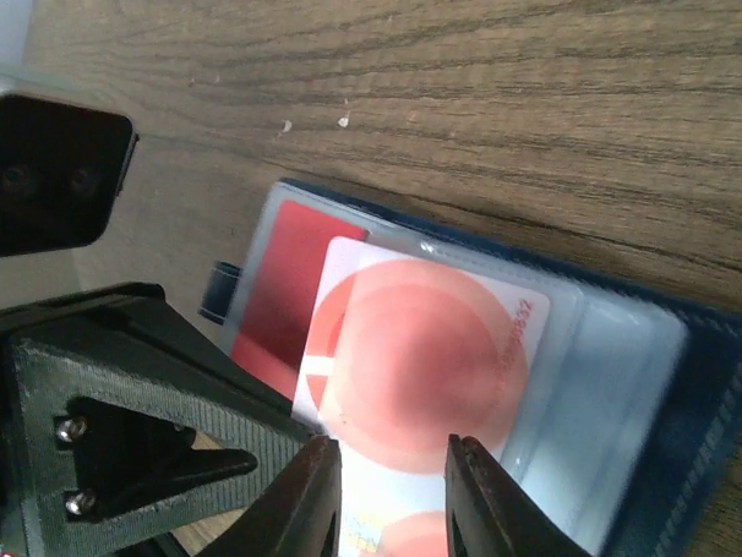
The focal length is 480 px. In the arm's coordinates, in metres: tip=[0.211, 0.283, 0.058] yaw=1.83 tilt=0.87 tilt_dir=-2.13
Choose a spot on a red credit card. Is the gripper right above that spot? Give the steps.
Red credit card: at (269, 342)
Where the gripper would land: (451, 451)
Gap right in the picture: about -0.074 m
Gap up in the picture: about 0.029 m
Picture right, in the arm's axes = (cos(yaw), sin(yaw)) = (cos(1.83), sin(1.83)) = (-0.256, 0.967)
Picture up, in the arm's axes = (-sin(yaw), cos(yaw)) = (-0.967, -0.256)
Move = gap right * picture right + gap up * picture up = -0.074 * (-0.256, 0.967) + 0.029 * (-0.967, -0.256) = (-0.009, -0.079) m
Target = tip + move = (0.211, 0.283) + (-0.009, -0.079) = (0.202, 0.204) m
Length of the move = sqrt((-0.009)^2 + (-0.079)^2) = 0.080 m
Lined up (within 0.02 m)? 0.080 >= 0.02, so no
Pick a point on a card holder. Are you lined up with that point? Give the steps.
Card holder: at (645, 376)
Where the gripper would land: (451, 451)
Gap right in the picture: about 0.040 m
Gap up in the picture: about 0.018 m
Picture right, in the arm's axes = (cos(yaw), sin(yaw)) = (cos(1.83), sin(1.83)) = (-0.256, 0.967)
Picture up, in the arm's axes = (-sin(yaw), cos(yaw)) = (-0.967, -0.256)
Move = gap right * picture right + gap up * picture up = 0.040 * (-0.256, 0.967) + 0.018 * (-0.967, -0.256) = (-0.028, 0.034) m
Target = tip + move = (0.211, 0.283) + (-0.028, 0.034) = (0.183, 0.317) m
Length of the move = sqrt((-0.028)^2 + 0.034^2) = 0.044 m
Lined up (within 0.02 m)? 0.044 >= 0.02, so no
